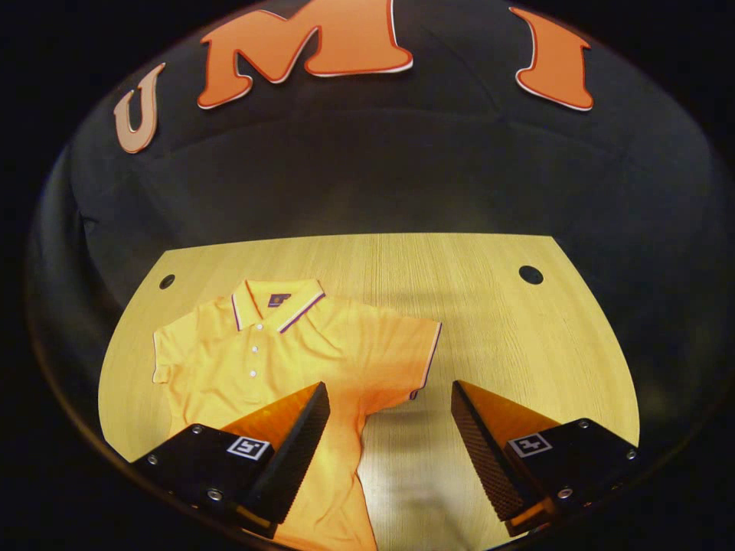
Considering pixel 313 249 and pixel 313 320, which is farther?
pixel 313 249

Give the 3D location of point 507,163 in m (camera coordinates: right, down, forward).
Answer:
(0.235, -0.223, 0.331)

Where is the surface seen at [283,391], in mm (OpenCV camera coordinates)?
(-111, 168, 271)

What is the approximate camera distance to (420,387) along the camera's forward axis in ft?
0.884

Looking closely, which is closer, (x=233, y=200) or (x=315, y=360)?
(x=315, y=360)

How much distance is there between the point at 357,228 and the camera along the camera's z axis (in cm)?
50.7

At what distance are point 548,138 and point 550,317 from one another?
1.149 ft

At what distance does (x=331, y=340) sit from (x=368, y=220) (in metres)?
0.282

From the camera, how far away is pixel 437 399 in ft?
0.838

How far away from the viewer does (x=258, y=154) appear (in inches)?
13.95

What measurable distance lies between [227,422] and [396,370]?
25.2cm

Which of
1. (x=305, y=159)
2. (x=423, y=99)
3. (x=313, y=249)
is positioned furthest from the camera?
(x=313, y=249)

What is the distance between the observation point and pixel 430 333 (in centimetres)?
33.0

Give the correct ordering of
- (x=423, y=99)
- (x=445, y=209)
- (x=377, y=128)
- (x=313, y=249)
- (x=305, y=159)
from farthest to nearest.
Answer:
1. (x=313, y=249)
2. (x=445, y=209)
3. (x=305, y=159)
4. (x=377, y=128)
5. (x=423, y=99)

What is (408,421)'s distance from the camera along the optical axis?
0.781 ft

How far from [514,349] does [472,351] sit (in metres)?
0.066

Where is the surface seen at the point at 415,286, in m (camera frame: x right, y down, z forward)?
(0.079, 0.021, 0.400)

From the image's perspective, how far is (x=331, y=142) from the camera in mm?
339

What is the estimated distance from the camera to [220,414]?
239 millimetres

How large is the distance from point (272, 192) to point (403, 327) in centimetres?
36.8

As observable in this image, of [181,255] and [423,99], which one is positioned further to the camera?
[181,255]

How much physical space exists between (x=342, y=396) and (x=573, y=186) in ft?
1.903

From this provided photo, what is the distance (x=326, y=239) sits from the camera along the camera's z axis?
52.0cm
